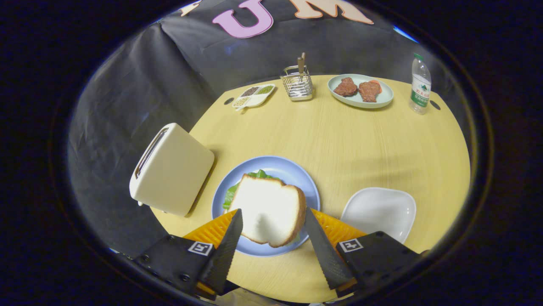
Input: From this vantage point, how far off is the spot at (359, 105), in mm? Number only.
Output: 285
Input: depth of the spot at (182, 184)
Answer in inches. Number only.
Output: 10.9
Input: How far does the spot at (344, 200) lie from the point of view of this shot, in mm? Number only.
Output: 205
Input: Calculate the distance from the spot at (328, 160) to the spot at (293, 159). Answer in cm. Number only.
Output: 7.2
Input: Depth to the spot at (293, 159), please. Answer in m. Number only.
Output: 0.289
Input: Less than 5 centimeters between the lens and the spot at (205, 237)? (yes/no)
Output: No
